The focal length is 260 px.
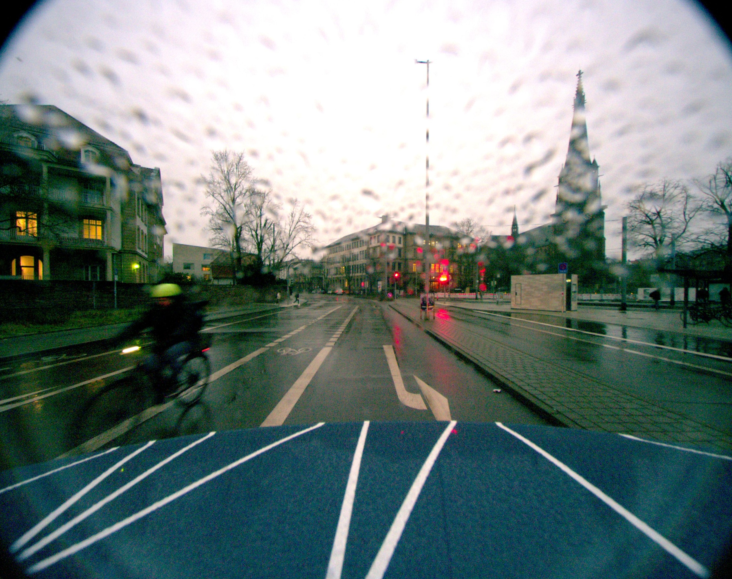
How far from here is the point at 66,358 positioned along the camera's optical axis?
24.4ft

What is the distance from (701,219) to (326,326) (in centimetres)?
6891

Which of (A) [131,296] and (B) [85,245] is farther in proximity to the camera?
(B) [85,245]

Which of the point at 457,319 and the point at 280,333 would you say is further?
the point at 457,319

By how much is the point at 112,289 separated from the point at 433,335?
87.5ft

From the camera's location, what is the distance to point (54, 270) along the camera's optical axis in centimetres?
2774

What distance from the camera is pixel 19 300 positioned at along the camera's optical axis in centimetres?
1835

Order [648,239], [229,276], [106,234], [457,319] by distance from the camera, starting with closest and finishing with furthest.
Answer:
[457,319], [106,234], [648,239], [229,276]

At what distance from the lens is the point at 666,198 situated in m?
41.5

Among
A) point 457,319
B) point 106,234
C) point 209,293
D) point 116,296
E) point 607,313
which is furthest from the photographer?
point 106,234

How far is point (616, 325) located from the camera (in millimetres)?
12080

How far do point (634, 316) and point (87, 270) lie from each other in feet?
168

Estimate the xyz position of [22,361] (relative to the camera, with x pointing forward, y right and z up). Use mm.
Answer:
(6641, -8905, -1773)

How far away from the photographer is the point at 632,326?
1166 centimetres

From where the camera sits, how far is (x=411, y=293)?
71379mm

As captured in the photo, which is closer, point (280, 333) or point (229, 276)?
point (280, 333)

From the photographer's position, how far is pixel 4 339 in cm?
853

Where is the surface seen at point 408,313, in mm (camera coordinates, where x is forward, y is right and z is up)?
(16722, 2676, -1368)

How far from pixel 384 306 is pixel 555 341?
13985 mm

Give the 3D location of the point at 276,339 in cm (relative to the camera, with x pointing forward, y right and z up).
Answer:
(930, -329, -170)

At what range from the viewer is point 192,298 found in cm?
2573

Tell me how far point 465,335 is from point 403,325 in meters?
3.75

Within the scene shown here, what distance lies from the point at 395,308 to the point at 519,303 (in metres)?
10.0
